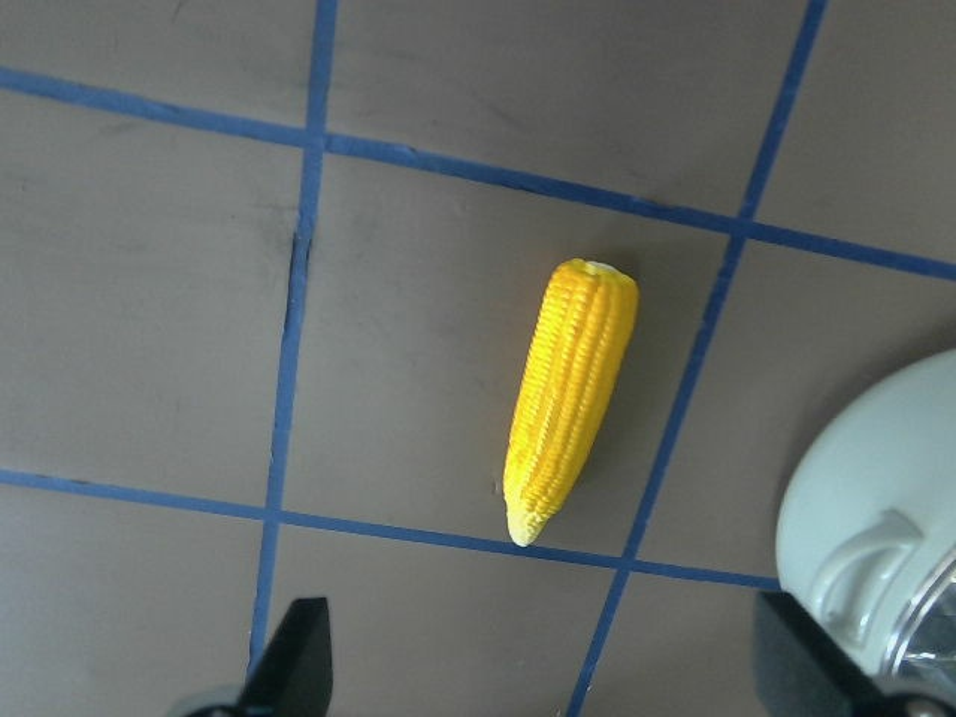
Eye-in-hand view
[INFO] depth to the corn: 14 in
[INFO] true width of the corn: 2 in
